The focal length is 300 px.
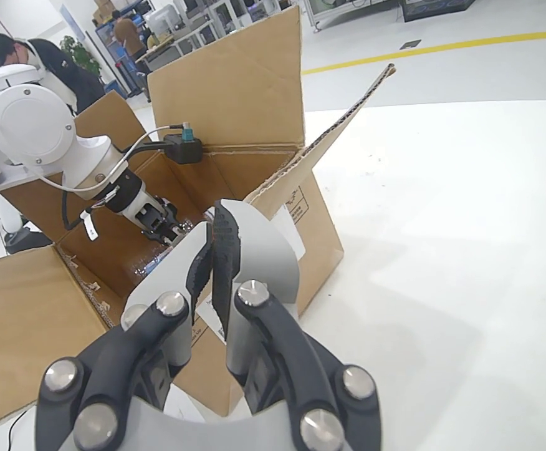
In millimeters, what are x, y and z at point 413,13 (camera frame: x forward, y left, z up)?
(2720, -1203, 1809)

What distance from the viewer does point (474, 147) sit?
1.474 ft

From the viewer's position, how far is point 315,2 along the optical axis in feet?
12.07

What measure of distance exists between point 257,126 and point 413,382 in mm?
274

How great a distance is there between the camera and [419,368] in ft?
0.93

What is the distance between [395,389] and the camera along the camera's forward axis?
27.5 cm

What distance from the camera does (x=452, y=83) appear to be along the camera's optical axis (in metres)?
1.84

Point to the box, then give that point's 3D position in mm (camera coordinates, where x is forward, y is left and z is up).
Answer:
(228, 90), at (304, 47, 137)

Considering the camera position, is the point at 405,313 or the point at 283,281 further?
the point at 405,313

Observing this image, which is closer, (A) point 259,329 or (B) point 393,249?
(A) point 259,329

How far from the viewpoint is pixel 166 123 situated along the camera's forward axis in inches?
15.87

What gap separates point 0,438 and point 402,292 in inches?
71.40

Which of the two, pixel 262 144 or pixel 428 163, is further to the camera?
pixel 428 163

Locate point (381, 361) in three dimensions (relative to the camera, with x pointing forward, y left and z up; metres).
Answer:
(0.296, -0.099, -0.130)

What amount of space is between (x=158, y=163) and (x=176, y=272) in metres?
0.41

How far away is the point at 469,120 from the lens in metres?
0.49

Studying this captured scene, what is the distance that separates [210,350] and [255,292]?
18.9cm

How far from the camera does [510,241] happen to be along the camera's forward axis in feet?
1.11
